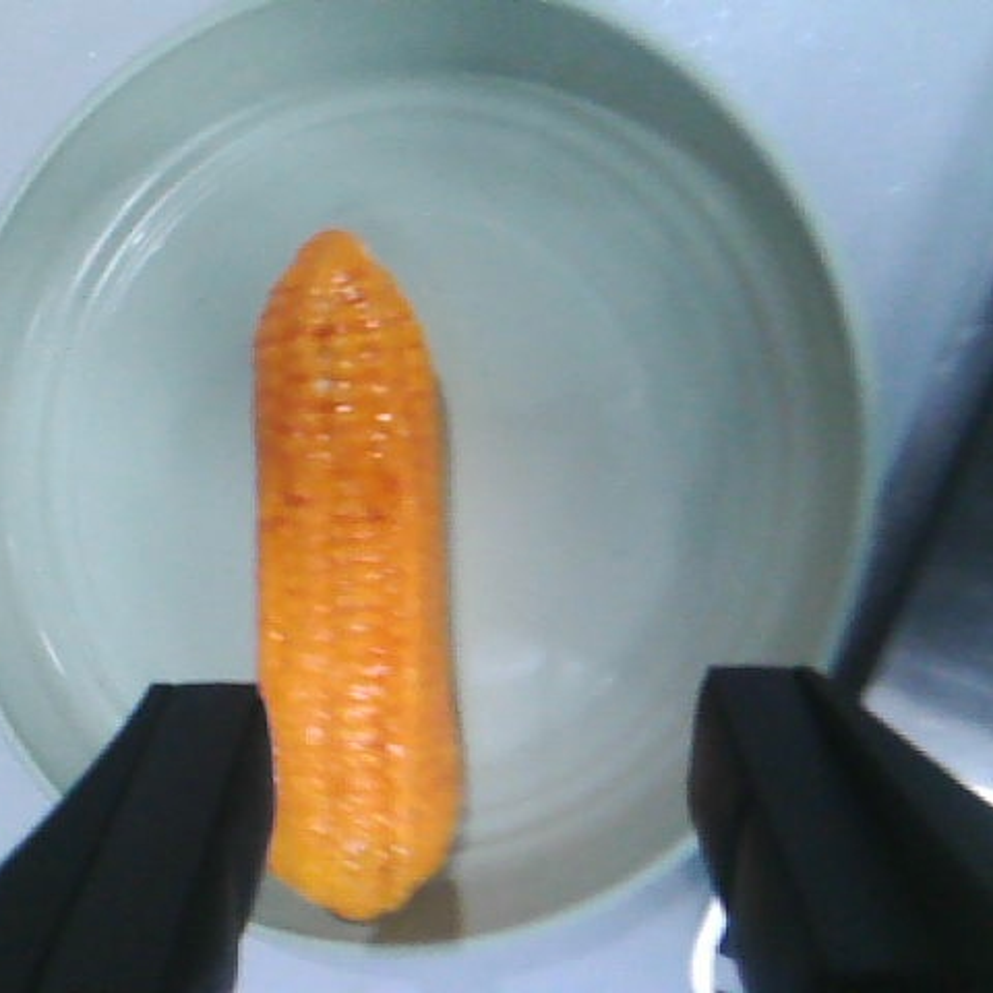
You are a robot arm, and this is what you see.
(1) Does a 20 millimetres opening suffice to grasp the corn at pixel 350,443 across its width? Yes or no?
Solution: no
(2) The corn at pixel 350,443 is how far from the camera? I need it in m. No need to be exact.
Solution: about 0.19 metres
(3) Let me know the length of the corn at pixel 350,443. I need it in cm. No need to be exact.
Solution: about 13 centimetres
